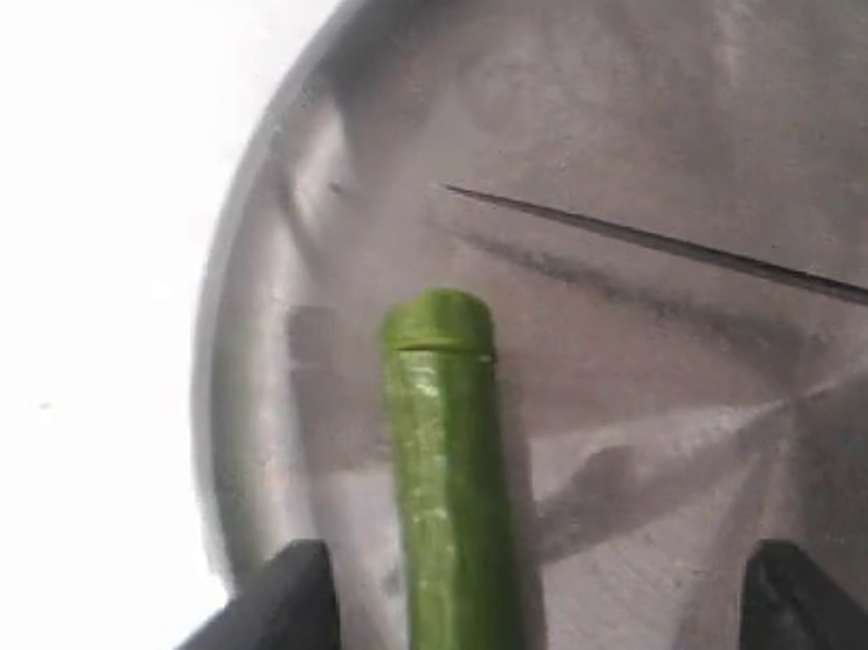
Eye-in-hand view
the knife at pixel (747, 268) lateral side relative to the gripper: right
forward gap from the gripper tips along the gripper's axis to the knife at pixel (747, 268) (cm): 13.9
